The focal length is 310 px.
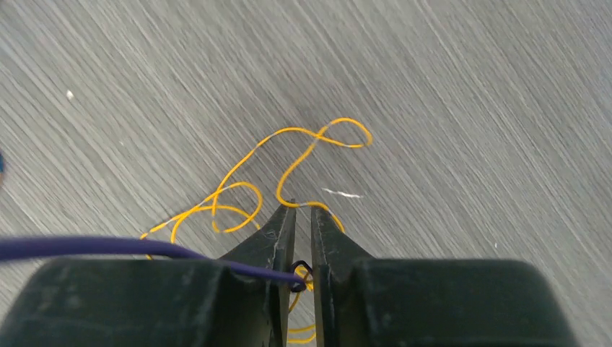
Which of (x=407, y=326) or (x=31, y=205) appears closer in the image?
(x=407, y=326)

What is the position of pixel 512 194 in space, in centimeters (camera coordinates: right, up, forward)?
(14.0, -1.3, 21.2)

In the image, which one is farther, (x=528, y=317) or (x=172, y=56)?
(x=172, y=56)

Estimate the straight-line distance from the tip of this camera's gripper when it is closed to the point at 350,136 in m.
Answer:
0.065

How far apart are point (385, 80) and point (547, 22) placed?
133mm

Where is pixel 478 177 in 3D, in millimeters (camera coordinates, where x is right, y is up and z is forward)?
(114, -2, 207)

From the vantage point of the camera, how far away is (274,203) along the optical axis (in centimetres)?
18.3

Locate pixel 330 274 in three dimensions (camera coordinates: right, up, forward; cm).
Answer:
(0.5, -2.2, 6.8)

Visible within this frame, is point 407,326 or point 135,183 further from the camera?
point 135,183

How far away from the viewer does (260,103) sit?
0.183 metres

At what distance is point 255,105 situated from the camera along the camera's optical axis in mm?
182

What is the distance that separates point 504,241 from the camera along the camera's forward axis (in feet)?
0.689

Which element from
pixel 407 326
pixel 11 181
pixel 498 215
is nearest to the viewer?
pixel 407 326

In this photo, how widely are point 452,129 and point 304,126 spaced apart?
0.099 metres

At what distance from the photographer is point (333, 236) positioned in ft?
0.326

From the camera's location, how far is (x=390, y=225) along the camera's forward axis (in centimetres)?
19.5

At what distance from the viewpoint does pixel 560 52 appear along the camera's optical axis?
221mm

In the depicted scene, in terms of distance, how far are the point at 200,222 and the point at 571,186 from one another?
0.254 metres

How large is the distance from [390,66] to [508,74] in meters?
0.087

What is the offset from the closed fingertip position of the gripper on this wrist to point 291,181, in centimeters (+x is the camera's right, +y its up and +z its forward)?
(-0.6, 1.3, 3.6)

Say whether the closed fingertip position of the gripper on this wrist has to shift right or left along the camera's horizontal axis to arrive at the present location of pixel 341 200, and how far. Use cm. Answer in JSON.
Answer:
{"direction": "right", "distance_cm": 2.4}

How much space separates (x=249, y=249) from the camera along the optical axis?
89 millimetres

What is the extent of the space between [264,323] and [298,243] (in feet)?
0.393

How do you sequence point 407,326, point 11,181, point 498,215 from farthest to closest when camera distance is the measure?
point 498,215
point 11,181
point 407,326

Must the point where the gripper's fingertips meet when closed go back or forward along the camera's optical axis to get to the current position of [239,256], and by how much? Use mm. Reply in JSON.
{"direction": "back", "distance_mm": 67}

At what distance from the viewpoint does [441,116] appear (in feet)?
0.666

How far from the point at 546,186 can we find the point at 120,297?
0.263 m
